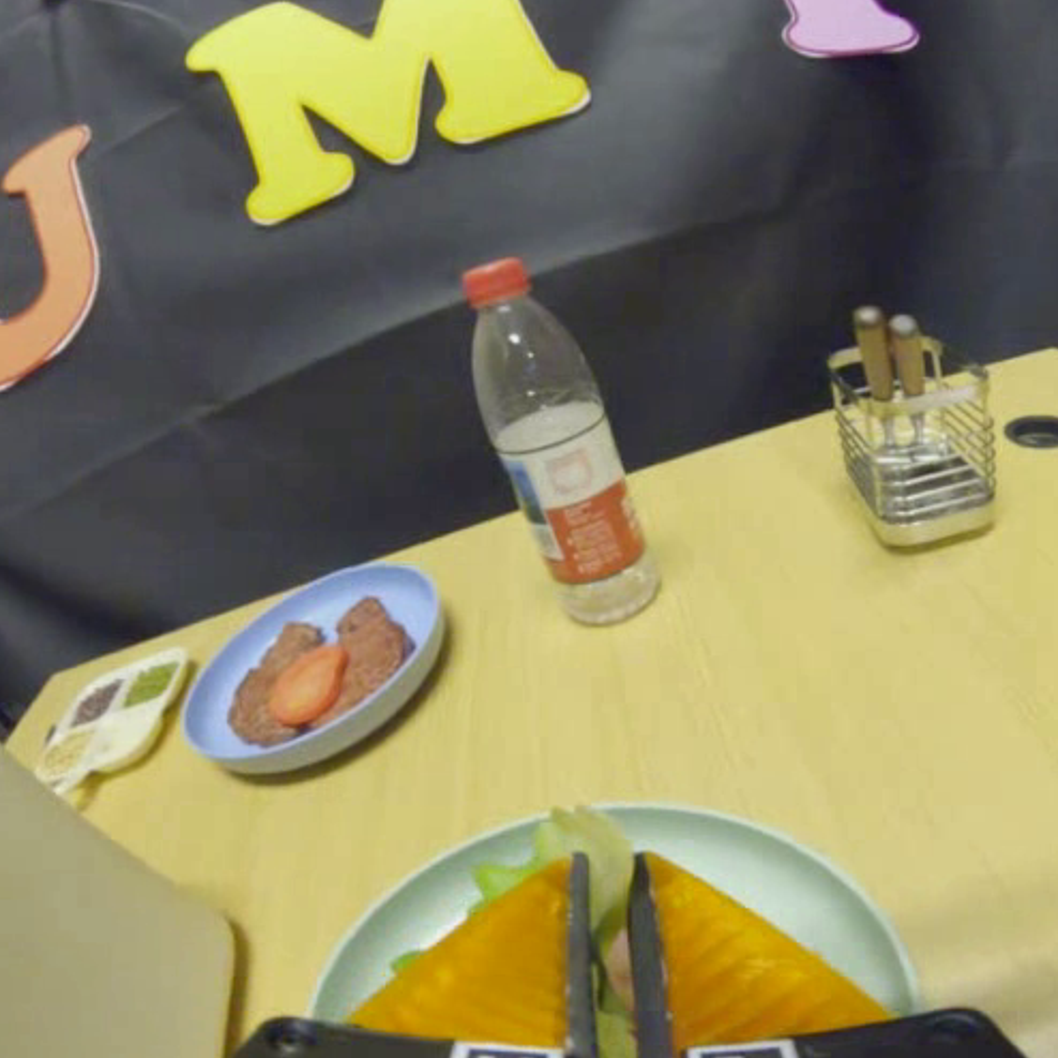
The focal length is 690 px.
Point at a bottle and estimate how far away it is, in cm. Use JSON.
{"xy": [538, 395], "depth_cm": 34.2}
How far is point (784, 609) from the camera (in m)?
0.379
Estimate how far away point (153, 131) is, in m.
0.462
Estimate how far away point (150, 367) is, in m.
0.590
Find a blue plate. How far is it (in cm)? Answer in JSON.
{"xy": [395, 583], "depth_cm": 50.1}
